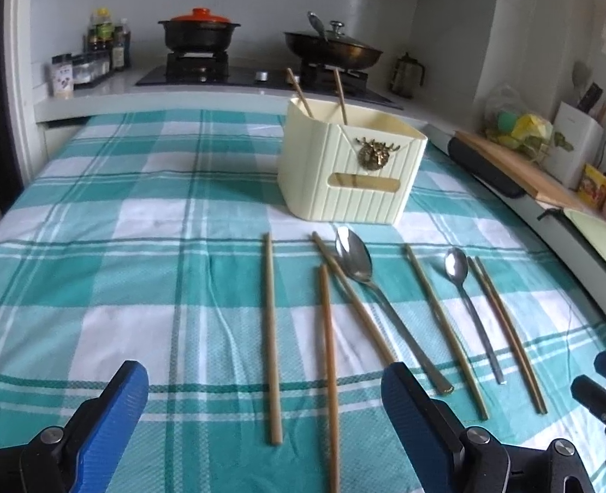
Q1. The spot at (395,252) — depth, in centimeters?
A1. about 39.7cm

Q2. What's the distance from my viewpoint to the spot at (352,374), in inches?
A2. about 9.6in

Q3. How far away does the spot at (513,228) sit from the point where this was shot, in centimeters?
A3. about 55.1cm

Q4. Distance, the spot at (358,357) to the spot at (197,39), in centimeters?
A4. about 94.6cm

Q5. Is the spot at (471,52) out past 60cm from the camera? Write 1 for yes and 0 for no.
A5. 1

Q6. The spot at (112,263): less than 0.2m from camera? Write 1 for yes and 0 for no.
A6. 0

